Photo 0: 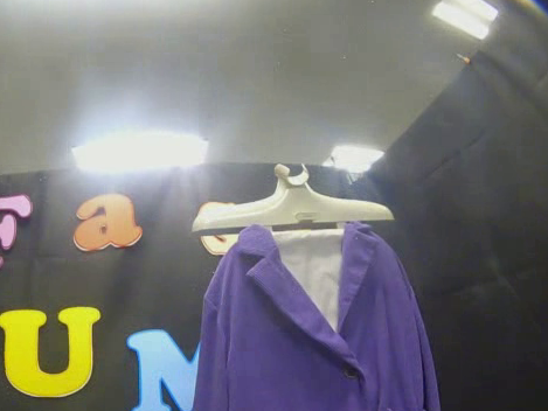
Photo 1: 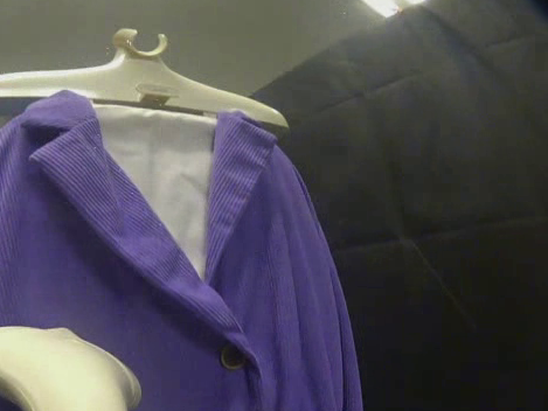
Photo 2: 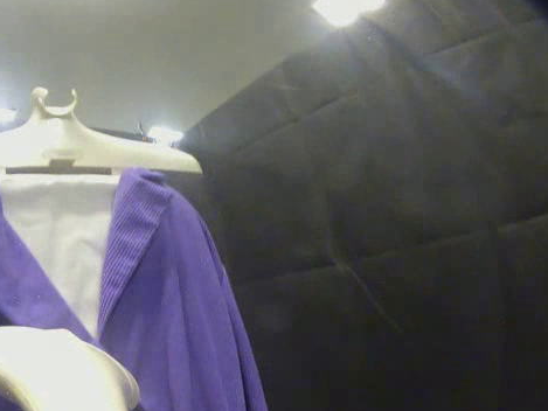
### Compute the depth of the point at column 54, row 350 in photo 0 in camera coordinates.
0.87 m

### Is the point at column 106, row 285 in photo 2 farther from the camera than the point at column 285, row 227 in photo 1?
nope

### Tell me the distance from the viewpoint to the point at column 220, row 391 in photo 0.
0.50 m

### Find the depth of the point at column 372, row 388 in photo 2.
0.68 m

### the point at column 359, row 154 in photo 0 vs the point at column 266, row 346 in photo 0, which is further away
the point at column 359, row 154 in photo 0

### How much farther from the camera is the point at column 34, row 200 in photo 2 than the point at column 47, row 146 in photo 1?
0.08 m

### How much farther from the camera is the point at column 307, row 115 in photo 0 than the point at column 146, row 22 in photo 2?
1.08 m

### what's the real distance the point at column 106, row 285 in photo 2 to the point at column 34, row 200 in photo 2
0.13 m

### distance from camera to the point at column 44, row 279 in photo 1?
0.23 m

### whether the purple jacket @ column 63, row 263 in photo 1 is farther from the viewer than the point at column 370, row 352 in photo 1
nope

